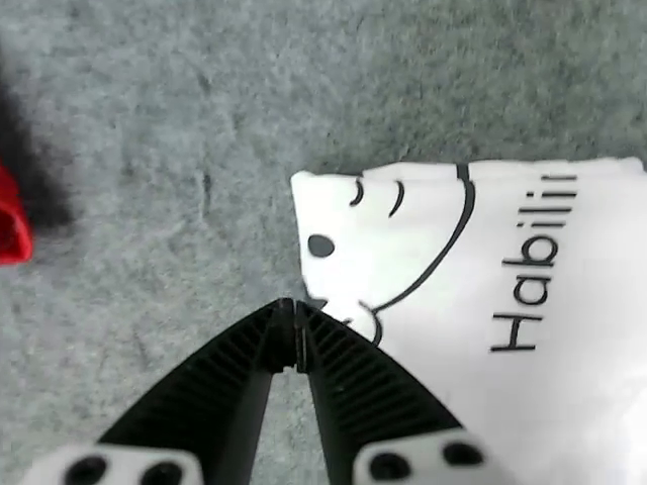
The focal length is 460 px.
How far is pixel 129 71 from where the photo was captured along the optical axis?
6.73 inches

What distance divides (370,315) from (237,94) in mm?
98

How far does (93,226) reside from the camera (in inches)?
7.16

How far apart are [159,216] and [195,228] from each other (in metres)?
0.015

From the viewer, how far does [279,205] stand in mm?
181

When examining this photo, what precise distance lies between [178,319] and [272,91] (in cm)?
9.9

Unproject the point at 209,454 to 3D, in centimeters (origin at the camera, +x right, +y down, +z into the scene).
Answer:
(-1.7, 3.6, 7.7)

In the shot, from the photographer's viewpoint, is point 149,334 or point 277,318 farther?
point 149,334

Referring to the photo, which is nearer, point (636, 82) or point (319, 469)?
point (636, 82)

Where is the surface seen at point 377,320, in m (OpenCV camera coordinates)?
(0.025, 0.032, 0.176)

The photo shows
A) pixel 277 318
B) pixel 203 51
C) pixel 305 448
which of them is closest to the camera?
pixel 277 318

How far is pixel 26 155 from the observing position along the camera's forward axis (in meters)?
0.176

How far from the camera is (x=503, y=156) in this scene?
179 millimetres

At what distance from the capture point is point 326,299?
17.7 centimetres

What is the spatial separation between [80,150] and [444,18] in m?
0.145

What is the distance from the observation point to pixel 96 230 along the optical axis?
18.2 cm

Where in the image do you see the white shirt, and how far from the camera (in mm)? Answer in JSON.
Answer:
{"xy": [595, 384], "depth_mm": 178}

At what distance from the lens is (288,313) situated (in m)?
0.117
